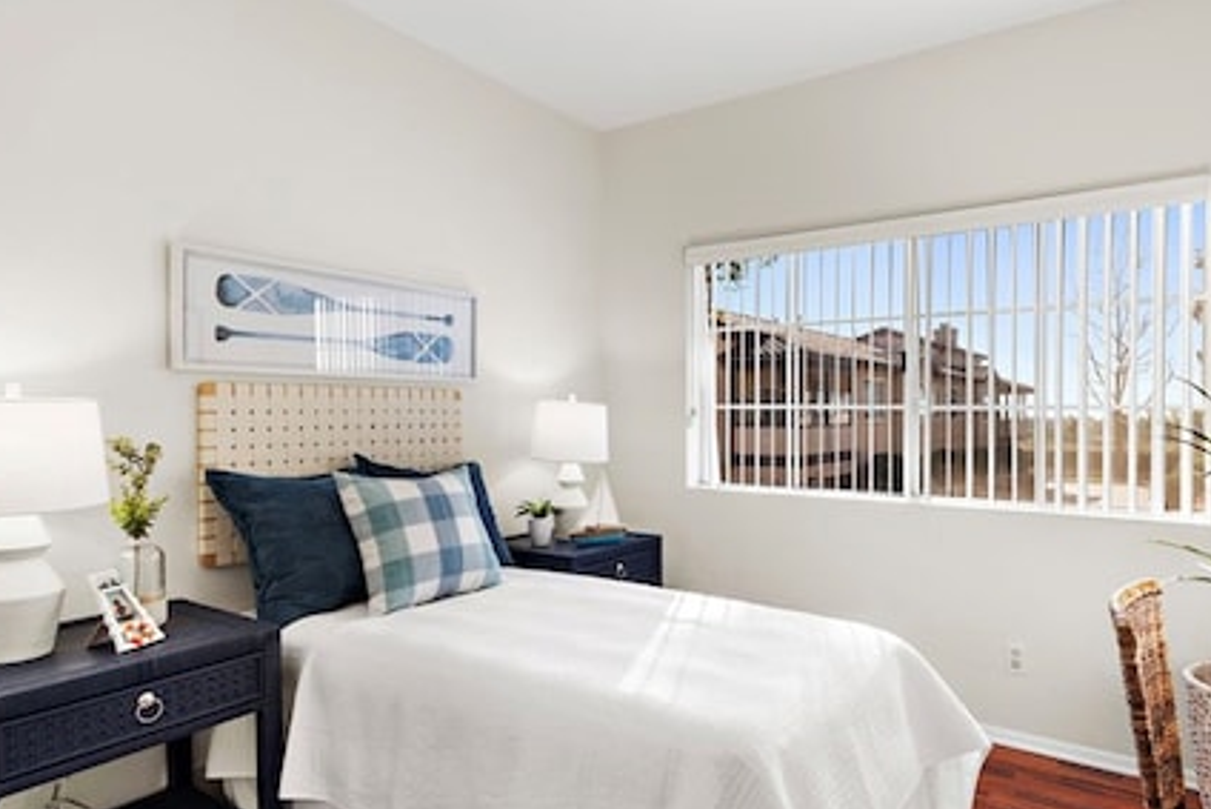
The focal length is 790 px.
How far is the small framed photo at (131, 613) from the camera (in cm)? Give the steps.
Opposite edges: (106, 570), (141, 649)
Real size ≈ 21.2 cm
Apparent size = √((141 - 106)² + (649 - 570)²) = 86 px
Distance = focal length × real size / apparent size = 790 × 21.2 / 86 = 194.7 cm
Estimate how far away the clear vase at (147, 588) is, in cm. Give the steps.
Opposite edges: (154, 540), (158, 626)
Real size ≈ 22.8 cm
Apparent size = √((158 - 154)² + (626 - 540)²) = 86 px
Distance = focal length × real size / apparent size = 790 × 22.8 / 86 = 209.4 cm
